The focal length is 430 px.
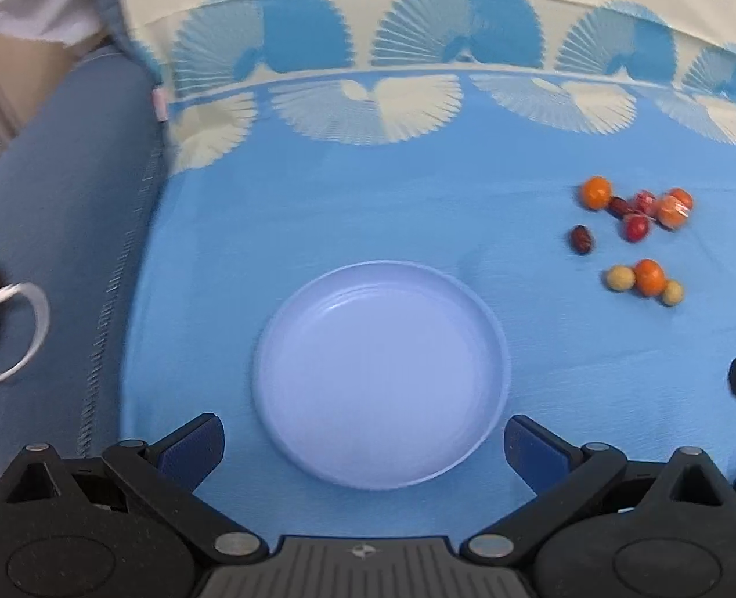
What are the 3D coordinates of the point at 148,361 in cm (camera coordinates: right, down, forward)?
(-20.6, 5.8, 36.4)

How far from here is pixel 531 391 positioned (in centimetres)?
33.7

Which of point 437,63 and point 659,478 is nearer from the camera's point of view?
point 659,478

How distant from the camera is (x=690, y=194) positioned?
1.487 feet

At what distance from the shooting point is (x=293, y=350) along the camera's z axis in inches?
14.34

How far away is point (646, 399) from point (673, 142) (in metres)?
0.445

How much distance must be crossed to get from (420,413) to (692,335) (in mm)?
295

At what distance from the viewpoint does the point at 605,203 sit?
43.6cm

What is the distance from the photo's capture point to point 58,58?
62.7 centimetres

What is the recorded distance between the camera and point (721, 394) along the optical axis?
1.007 ft

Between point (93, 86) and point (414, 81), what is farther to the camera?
point (414, 81)

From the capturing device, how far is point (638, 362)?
0.340 m

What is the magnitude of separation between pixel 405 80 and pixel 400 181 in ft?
0.720

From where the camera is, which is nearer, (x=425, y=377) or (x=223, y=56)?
(x=425, y=377)

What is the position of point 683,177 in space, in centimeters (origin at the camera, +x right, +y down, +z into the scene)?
(44.2, -17.4, 47.0)

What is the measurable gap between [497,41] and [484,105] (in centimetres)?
12.5

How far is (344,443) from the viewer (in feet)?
1.052

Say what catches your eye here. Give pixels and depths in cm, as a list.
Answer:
- shallow lilac plastic plate [380,367]: 35.6 cm
